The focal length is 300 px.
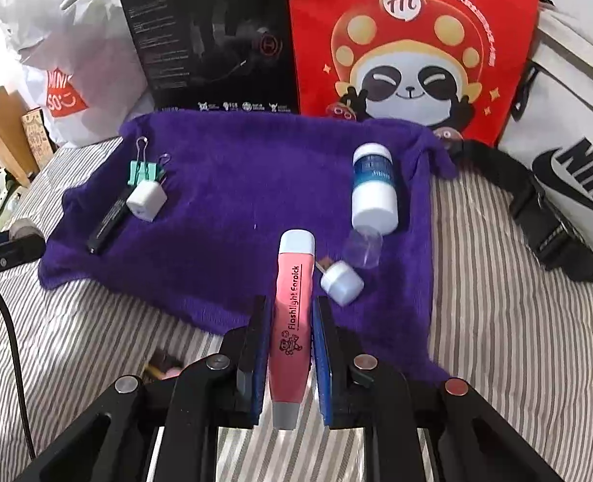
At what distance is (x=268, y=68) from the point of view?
0.285 m

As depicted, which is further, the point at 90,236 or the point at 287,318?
the point at 90,236

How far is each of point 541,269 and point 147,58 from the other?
19.61 inches

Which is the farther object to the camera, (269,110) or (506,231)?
(269,110)

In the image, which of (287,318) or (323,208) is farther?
(323,208)

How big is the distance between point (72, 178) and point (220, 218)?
10.88 inches

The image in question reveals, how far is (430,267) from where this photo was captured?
0.595ft

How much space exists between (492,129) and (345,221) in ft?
0.649

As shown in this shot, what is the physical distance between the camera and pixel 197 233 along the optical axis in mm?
249

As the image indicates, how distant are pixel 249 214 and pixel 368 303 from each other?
12.6 cm

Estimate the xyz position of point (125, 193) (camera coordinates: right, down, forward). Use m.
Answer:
(-0.180, -0.049, 0.275)

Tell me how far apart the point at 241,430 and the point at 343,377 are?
133mm

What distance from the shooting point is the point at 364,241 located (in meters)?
0.204

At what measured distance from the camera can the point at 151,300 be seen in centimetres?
18.7

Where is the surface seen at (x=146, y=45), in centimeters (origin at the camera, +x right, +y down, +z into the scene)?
(-18.6, -24.0, 27.6)

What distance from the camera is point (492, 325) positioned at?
0.608ft

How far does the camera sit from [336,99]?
276 millimetres

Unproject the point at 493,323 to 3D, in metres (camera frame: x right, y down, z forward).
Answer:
(0.151, 0.065, 0.187)

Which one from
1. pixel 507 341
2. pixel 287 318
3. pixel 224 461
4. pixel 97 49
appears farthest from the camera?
pixel 97 49

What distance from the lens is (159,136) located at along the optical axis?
12.66 inches

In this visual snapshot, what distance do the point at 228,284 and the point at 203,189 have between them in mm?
110

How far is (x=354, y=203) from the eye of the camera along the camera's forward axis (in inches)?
8.84

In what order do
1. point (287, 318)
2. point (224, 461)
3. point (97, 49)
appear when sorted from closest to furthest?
point (287, 318) < point (224, 461) < point (97, 49)
